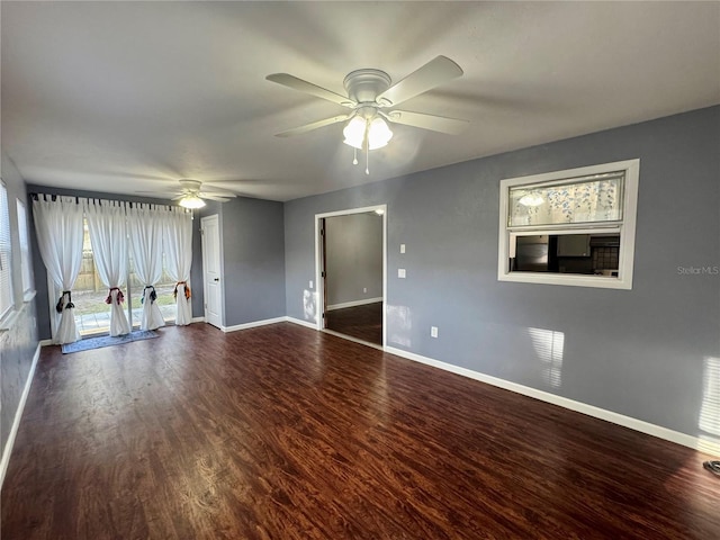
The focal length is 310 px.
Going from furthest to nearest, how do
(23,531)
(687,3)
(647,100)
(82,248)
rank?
(82,248), (647,100), (23,531), (687,3)

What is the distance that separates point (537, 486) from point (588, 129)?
2.73 meters

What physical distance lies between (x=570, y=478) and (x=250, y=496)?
80.3 inches

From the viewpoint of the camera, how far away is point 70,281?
476 cm

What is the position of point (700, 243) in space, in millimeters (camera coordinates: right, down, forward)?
(2445, -190, 2211)

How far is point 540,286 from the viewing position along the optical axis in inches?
117

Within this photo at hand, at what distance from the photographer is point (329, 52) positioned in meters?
1.53

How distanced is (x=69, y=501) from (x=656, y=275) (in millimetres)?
4281

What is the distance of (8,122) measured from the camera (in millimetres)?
2283

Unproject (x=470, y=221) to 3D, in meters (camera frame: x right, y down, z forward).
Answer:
(1.24, -0.55, 3.45)

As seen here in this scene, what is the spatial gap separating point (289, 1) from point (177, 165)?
2.90 meters

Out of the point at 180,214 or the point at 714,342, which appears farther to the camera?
the point at 180,214

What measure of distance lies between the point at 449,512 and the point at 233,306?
15.7ft

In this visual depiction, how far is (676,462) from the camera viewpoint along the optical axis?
2.13m

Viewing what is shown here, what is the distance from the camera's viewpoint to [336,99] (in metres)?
1.61

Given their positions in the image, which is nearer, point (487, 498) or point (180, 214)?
point (487, 498)

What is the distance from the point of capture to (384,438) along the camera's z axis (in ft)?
7.94

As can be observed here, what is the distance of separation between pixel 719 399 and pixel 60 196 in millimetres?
7737

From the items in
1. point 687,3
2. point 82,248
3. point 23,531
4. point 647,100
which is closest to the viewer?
point 687,3

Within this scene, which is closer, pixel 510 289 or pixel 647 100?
pixel 647 100

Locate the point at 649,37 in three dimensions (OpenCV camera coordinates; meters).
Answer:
(1.35, -1.08, 1.43)

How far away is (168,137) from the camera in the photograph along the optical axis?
264cm

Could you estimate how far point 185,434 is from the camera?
248 cm
